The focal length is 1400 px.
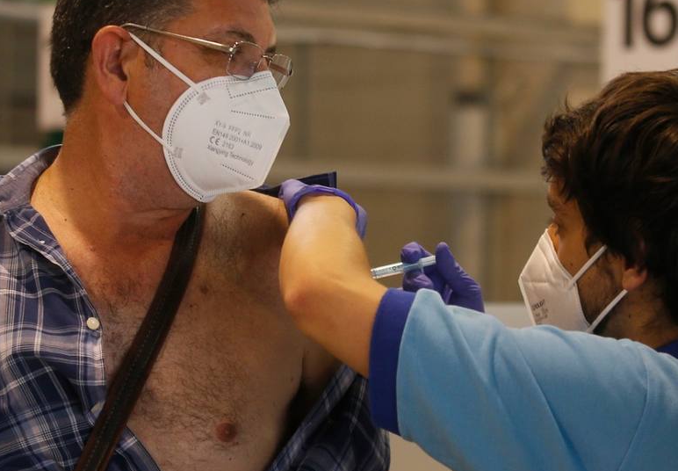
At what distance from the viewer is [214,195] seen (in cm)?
167

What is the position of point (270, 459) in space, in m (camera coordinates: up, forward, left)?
(-0.27, 1.67, 0.08)

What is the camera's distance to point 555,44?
647 cm

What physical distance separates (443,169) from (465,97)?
36 centimetres

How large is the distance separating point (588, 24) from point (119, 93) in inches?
203

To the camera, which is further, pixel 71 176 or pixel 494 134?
pixel 494 134

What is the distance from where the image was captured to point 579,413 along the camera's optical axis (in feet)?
3.90

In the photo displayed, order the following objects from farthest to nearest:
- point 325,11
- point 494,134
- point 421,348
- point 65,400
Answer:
point 494,134
point 325,11
point 65,400
point 421,348

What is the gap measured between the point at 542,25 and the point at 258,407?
194 inches

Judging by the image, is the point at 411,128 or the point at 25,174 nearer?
the point at 25,174

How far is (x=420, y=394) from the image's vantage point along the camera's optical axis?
1.19 metres

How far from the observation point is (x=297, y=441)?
1635mm

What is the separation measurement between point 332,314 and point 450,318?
111 millimetres

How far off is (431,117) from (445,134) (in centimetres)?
14

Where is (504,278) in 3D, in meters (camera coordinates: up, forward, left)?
(-0.20, 6.76, -0.79)

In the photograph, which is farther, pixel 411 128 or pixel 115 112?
pixel 411 128

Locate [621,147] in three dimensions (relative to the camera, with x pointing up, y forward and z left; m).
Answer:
(0.08, 1.33, -0.27)

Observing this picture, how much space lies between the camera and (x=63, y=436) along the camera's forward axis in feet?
5.10

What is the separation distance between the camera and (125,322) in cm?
166

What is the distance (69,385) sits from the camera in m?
1.58

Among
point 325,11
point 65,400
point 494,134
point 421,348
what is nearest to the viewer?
point 421,348

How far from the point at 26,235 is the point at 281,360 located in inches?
13.4

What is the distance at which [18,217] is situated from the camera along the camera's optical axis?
165cm
